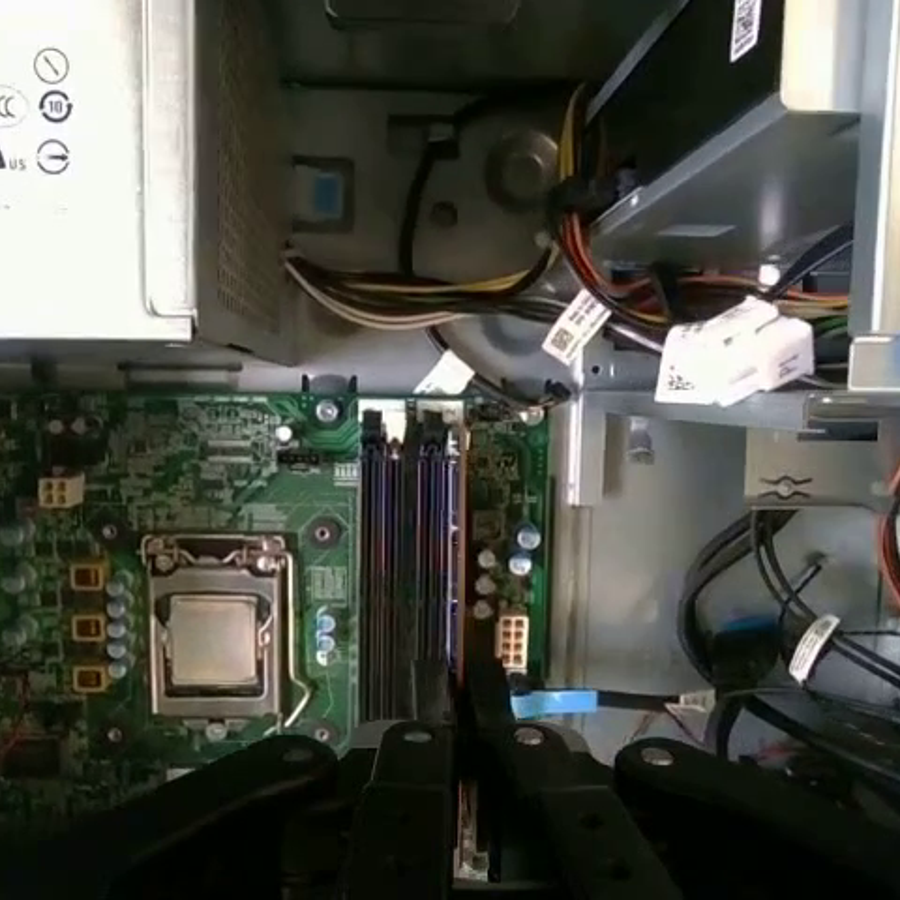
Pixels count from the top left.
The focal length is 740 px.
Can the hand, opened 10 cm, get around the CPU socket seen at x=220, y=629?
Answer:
Yes
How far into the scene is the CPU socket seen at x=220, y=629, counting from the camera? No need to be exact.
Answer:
The camera is 26 cm from the CPU socket seen at x=220, y=629.
